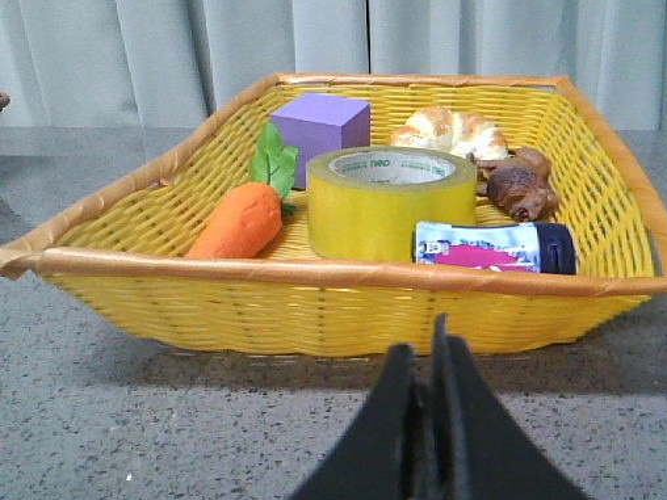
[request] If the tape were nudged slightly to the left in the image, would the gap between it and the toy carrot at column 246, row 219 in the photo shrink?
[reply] Yes
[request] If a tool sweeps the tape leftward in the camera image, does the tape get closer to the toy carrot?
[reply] Yes
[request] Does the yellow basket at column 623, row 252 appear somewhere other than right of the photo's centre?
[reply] No
